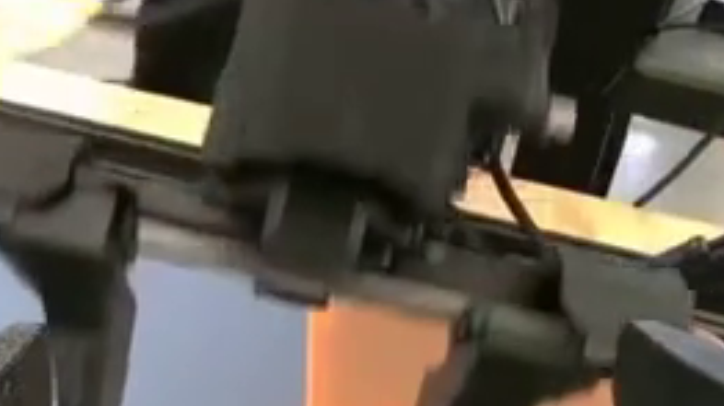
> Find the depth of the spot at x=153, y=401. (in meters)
0.405 m.
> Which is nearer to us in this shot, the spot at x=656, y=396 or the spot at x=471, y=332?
The spot at x=656, y=396.
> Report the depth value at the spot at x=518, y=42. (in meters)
0.188 m.
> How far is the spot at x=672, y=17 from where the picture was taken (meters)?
0.860 m.
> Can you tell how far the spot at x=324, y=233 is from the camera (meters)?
0.204 m.
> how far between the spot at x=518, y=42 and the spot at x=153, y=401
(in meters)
0.282 m.
